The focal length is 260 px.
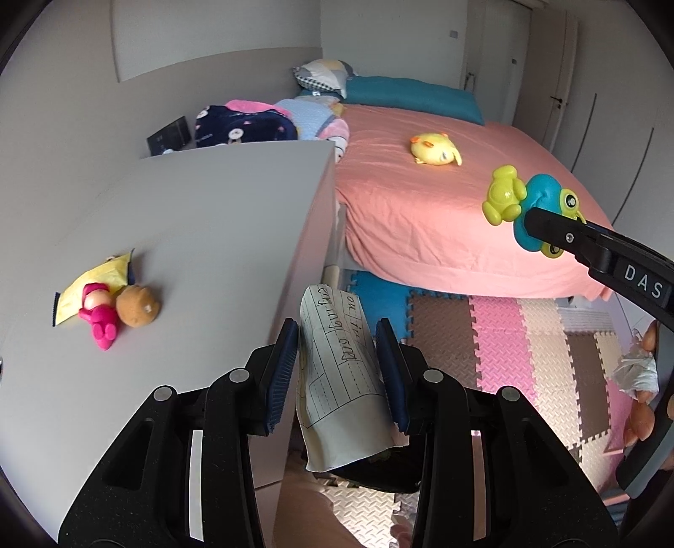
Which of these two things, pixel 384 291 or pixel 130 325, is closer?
pixel 130 325

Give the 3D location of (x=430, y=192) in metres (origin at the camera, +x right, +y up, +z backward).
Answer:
(0.315, 0.265, -0.826)

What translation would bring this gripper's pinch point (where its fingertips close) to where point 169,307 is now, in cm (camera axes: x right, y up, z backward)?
(-14.9, 0.2, -6.4)

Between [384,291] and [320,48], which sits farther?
[320,48]

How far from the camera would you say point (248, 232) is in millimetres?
259

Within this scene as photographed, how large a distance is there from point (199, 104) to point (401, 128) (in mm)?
1060

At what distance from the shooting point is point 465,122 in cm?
153.7

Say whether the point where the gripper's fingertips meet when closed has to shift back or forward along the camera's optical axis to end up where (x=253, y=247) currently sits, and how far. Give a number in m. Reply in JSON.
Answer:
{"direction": "forward", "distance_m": 0.114}

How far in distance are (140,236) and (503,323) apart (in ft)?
4.157

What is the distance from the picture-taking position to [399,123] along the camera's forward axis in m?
1.331

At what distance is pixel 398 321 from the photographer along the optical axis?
103.3 cm

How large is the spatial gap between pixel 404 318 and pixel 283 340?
1.000 metres

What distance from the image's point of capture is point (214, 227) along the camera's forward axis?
26.5cm

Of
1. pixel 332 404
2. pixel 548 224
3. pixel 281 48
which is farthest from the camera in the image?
pixel 281 48

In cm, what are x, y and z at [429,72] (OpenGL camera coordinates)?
(101.3, 218.4, -215.0)

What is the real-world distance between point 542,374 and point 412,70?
2969 millimetres

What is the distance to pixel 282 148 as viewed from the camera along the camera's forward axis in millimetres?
407

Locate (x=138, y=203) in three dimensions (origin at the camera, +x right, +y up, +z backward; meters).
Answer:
(-0.320, 0.105, -0.317)

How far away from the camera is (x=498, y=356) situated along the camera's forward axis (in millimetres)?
887

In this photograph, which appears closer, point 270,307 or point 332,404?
point 332,404

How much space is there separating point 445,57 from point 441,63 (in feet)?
0.301

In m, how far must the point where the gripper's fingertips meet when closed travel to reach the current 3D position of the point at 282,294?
0.092

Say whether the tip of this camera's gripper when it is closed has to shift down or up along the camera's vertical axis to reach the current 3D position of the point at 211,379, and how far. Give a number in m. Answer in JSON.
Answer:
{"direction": "down", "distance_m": 0.042}

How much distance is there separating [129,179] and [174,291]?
39.1 centimetres

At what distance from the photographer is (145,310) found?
0.170m

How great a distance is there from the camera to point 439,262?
3.102ft

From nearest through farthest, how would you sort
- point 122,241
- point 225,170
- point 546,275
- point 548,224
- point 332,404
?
point 332,404 < point 548,224 < point 122,241 < point 225,170 < point 546,275
